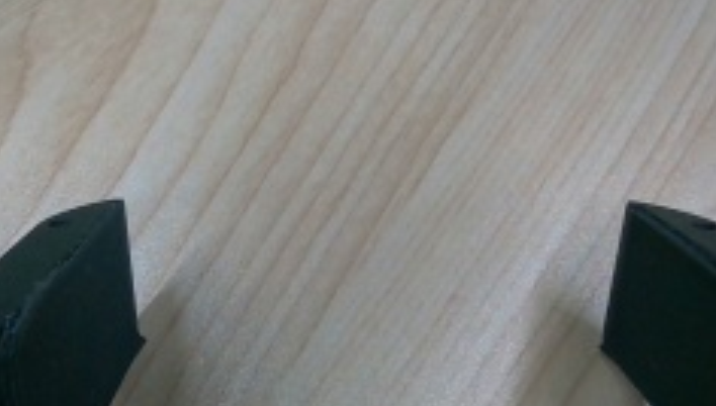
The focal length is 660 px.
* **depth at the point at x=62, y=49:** 12.8 cm
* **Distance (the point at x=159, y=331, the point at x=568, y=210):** 7.2 cm
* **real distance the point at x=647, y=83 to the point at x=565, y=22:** 2.0 cm
